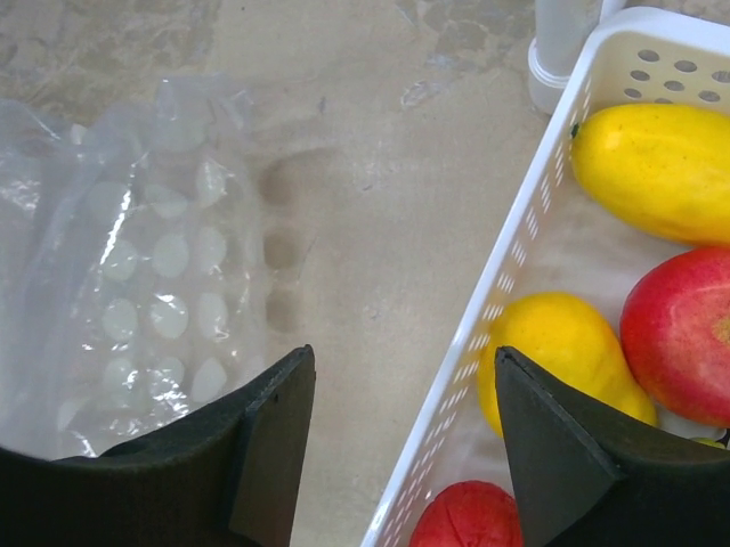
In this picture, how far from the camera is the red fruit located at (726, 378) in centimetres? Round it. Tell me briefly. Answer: Looks like 19 cm.
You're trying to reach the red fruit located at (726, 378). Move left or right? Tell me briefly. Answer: Right, judging by the image.
